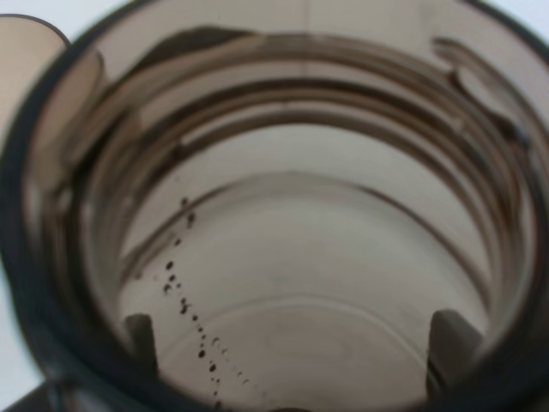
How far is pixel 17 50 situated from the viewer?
1.011ft

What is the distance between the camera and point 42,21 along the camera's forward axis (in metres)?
0.316

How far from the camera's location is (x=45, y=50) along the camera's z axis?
12.12 inches

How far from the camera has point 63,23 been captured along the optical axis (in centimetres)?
31.6

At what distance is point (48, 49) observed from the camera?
0.308m

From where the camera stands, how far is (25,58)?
306 millimetres
